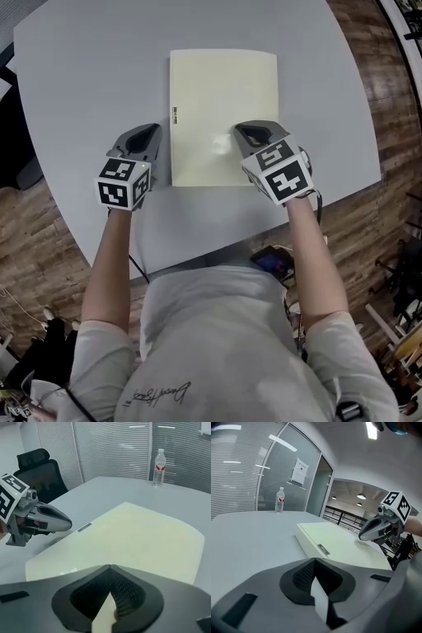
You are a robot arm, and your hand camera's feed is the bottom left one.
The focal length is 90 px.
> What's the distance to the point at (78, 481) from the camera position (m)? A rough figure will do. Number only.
1.51
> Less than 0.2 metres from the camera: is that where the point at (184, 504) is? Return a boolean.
false
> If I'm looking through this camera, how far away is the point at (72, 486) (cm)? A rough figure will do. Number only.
167
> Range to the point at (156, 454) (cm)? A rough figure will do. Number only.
75
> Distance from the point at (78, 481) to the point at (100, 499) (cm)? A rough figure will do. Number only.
134
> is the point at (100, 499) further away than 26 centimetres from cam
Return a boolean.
true
